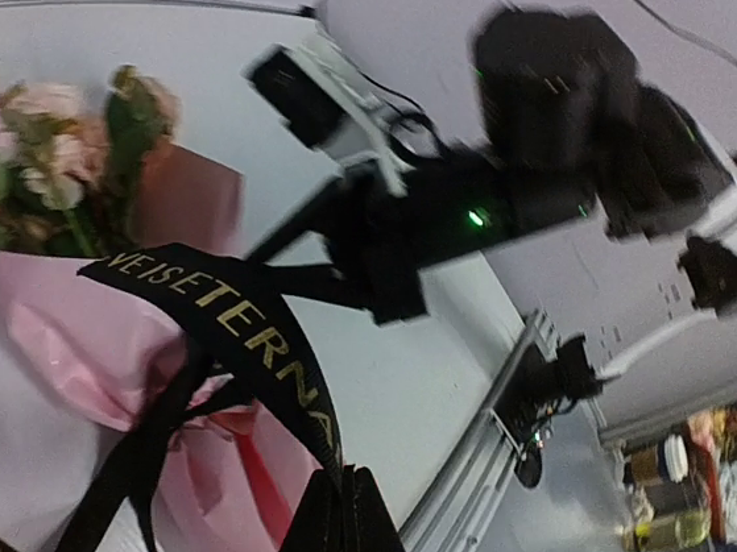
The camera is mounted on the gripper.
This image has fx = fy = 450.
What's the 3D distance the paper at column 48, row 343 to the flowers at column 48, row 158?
14.3 cm

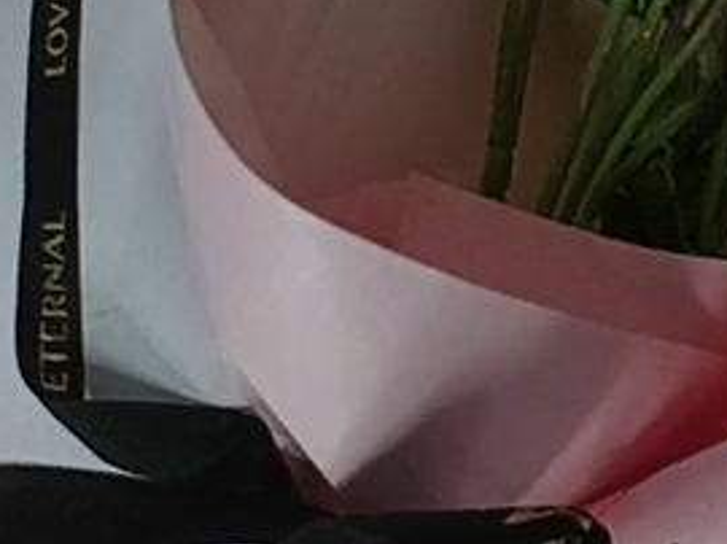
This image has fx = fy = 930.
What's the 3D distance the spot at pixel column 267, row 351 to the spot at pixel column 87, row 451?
20.3 cm

